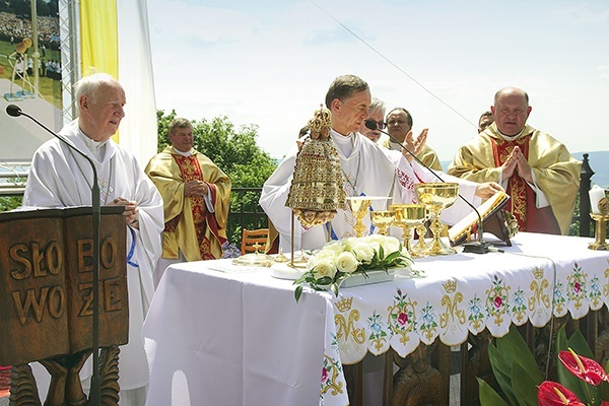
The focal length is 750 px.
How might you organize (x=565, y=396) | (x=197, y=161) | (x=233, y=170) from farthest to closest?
(x=233, y=170) → (x=197, y=161) → (x=565, y=396)

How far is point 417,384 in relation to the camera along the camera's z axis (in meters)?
3.38

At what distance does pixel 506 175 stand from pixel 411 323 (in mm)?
3224

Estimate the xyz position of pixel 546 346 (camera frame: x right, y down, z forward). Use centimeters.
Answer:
(131, 78, 404)

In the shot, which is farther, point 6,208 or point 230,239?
point 230,239

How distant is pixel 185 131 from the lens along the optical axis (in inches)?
303

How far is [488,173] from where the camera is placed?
604 centimetres

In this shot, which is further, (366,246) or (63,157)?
(63,157)

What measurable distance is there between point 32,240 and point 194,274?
81 cm

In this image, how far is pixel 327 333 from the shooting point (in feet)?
8.80

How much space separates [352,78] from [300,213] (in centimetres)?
139

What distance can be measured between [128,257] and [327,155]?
175 cm

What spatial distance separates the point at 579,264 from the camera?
3.84 metres

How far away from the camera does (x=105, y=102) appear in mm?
4285

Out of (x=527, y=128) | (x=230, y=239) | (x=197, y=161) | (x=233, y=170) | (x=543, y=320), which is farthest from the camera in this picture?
(x=233, y=170)

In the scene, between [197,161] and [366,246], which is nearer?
[366,246]

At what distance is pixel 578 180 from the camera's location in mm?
6191

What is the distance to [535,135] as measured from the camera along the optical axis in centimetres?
623

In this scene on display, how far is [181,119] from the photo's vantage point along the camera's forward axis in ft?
25.1

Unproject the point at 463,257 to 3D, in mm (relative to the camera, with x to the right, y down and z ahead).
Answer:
(802, 274, 3775)

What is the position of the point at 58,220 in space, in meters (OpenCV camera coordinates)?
(-0.93, 0.07, 2.81)

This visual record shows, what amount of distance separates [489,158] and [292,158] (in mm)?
2567

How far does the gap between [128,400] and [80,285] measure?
1875 mm
